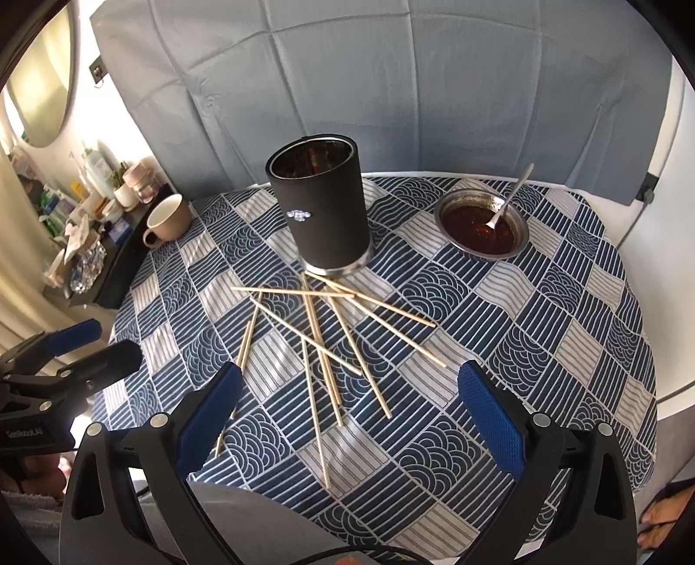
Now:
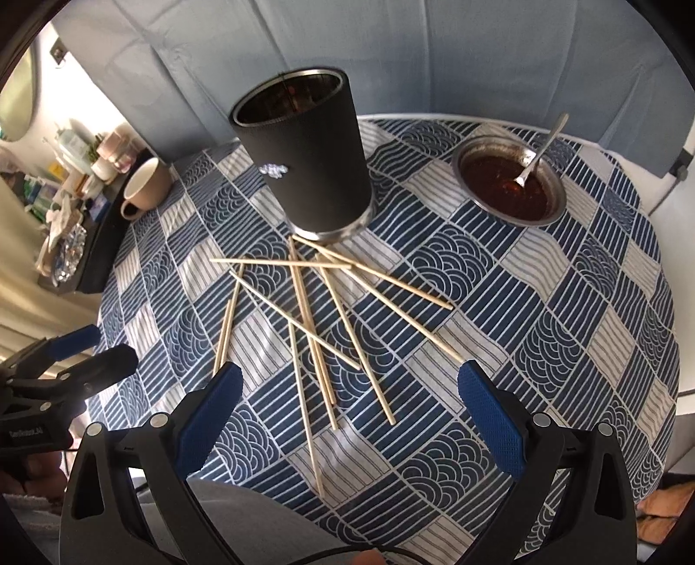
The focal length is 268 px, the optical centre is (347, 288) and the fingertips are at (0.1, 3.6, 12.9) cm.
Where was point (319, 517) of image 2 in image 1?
[325, 508]
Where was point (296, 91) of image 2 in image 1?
[315, 152]
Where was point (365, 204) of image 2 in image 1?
[364, 247]
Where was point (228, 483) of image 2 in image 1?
[237, 481]
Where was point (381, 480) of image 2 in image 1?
[381, 470]
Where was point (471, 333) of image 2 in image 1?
[451, 345]
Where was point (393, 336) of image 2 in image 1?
[388, 348]
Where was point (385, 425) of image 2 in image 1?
[384, 420]
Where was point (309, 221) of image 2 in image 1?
[320, 259]
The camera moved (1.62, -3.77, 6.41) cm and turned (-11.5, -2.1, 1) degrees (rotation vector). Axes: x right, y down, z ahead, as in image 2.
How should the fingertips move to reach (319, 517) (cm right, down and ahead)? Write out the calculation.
Match in image 1: (325, 508)
Lens distortion: too large to triangulate
Depth: about 19.1 cm
Right of the camera: about -2.8 cm
Down from the camera: about 22.6 cm
From the fingertips = (right, down, depth) - fingertips = (-2.8, 22.6, 19.1) - (0.1, 3.6, 12.9) = (-2.9, 19.0, 6.2) cm
Between the fingers? no
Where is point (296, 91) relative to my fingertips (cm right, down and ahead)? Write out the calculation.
Match in image 1: (315, 152)
Lens distortion: too large to triangulate
Depth: about 20.8 cm
Right of the camera: about -5.0 cm
Down from the camera: about -19.4 cm
From the fingertips = (right, down, depth) - fingertips = (-5.0, -19.4, 20.8) - (0.1, 3.6, 12.9) = (-5.1, -23.0, 7.9) cm
Between the fingers? no
